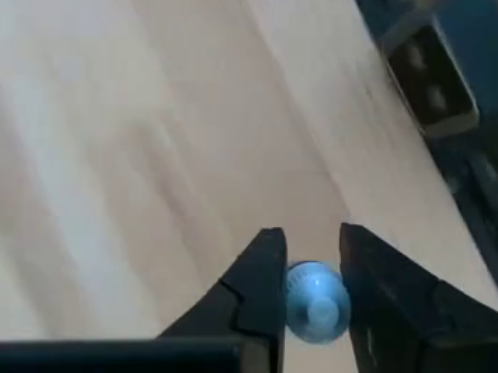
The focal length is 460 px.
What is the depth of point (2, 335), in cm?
18.2
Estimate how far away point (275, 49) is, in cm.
19.6
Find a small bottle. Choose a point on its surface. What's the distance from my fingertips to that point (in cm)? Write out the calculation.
Where the fingertips would meet: at (308, 239), depth ≈ 11.0 cm
Small bottle: at (314, 302), depth ≈ 8.7 cm
Forward = object depth − fingertip depth = 8.7 − 11.0 = -2.3 cm
Right of the fingertips ≈ -0.1 cm
Down from the fingertips ≈ 0.8 cm
Straight-line distance = √(forward² + right² + down²) = √((-2.3)² + (-0.1)² + 0.8²) = 2.4 cm
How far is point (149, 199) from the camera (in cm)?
18.9
